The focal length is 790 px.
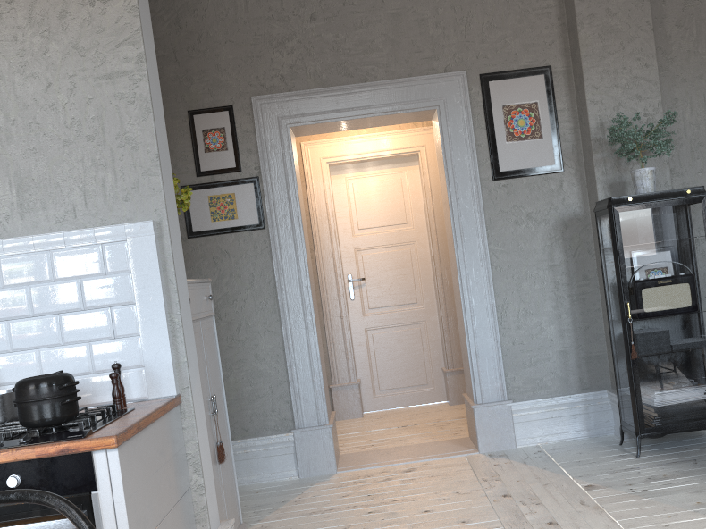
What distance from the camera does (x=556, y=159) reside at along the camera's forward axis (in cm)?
497

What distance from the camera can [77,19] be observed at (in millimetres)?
3055

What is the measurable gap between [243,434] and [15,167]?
8.15 ft

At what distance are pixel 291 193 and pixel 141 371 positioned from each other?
2212 mm

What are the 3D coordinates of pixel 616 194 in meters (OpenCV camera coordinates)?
(1.61, -0.43, 4.77)

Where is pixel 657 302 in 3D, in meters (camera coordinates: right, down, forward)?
(1.70, 0.21, 4.34)

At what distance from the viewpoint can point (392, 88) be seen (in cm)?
499

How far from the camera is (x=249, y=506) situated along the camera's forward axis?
4.47 metres

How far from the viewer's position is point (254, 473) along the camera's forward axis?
498 centimetres

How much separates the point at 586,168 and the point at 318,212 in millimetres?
2575

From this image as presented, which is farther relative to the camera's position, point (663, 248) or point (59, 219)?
point (663, 248)

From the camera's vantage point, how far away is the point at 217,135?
5.02 m

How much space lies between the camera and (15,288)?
3.01 m

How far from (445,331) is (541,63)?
8.52 ft

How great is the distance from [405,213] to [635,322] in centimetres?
296

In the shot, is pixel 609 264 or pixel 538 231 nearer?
pixel 609 264

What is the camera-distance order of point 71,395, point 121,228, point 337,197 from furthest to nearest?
point 337,197
point 121,228
point 71,395

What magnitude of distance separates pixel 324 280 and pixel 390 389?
114 cm

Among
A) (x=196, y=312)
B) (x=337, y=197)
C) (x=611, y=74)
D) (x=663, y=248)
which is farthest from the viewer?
(x=337, y=197)

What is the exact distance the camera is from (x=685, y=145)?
497cm

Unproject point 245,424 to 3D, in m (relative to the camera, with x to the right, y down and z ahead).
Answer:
(-0.68, 1.01, 5.00)

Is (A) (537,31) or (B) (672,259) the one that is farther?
(A) (537,31)

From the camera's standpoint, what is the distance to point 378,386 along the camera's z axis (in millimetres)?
6956
